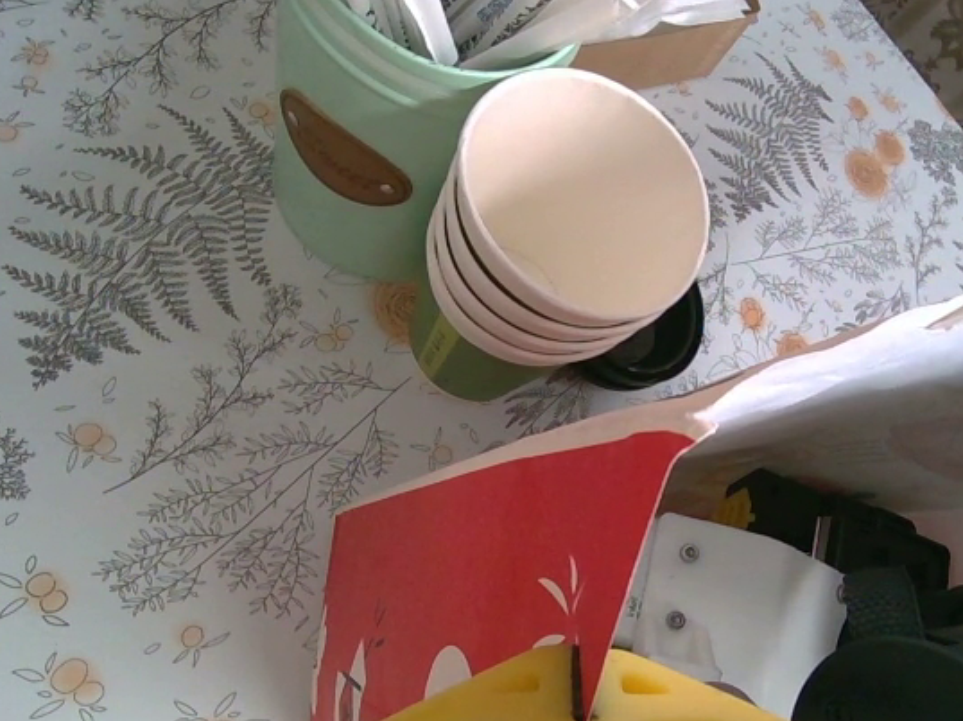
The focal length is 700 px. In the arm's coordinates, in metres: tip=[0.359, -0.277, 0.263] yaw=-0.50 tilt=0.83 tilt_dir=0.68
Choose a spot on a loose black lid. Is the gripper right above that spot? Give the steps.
Loose black lid: at (660, 347)
Going straight down, the gripper lands at: (367, 656)
Gap right in the picture ≈ 0.141 m
Gap up in the picture ≈ 0.159 m
Picture right, in the arm's axes = (cos(yaw), sin(yaw)) = (cos(-0.50), sin(-0.50)) = (0.878, -0.479)
Picture up, in the arm's axes = (-sin(yaw), cos(yaw)) = (0.479, 0.878)
Move = gap right * picture right + gap up * picture up = 0.141 * (0.878, -0.479) + 0.159 * (0.479, 0.878) = (0.200, 0.072) m
New position = tip + move = (0.359, -0.277) + (0.200, 0.072) = (0.559, -0.205) m
Distance to move = sqrt(0.200^2 + 0.072^2) = 0.213 m
Lined up (within 0.02 m)? 0.213 >= 0.02, so no
